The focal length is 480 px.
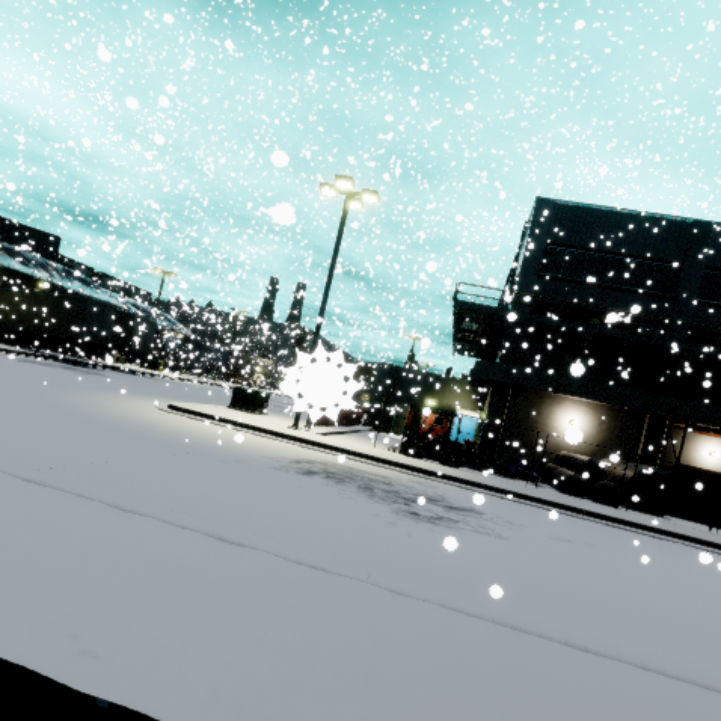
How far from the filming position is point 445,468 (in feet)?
58.0

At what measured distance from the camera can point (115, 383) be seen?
24.9 metres

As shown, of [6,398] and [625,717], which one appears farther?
[6,398]

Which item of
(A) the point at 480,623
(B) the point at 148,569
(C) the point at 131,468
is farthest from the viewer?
(C) the point at 131,468

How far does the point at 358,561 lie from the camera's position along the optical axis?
5839 millimetres

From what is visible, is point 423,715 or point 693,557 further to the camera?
point 693,557

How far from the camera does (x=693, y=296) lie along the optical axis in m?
25.3

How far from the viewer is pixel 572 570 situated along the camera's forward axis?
779 cm

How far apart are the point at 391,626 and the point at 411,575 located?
2.23 meters

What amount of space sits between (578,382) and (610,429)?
10.9ft

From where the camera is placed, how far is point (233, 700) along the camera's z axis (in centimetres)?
241

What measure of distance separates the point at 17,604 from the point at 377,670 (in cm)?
229

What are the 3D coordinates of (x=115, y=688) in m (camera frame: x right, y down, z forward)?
(-1.25, 1.68, 2.33)

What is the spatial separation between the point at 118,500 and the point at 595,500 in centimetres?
1937

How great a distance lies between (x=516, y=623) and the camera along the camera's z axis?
420 centimetres

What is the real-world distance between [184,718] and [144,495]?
16.2 ft

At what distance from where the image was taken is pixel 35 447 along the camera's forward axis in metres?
8.03

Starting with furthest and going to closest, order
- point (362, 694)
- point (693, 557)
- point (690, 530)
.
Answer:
1. point (690, 530)
2. point (693, 557)
3. point (362, 694)

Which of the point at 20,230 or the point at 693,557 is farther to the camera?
the point at 20,230

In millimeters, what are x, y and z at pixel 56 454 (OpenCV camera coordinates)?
(-4966, 1583, 7820)

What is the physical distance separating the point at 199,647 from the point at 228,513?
3.99 m

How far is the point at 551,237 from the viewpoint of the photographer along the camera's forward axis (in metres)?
27.3

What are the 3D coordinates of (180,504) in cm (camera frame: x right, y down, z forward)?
(-252, 205, 661)
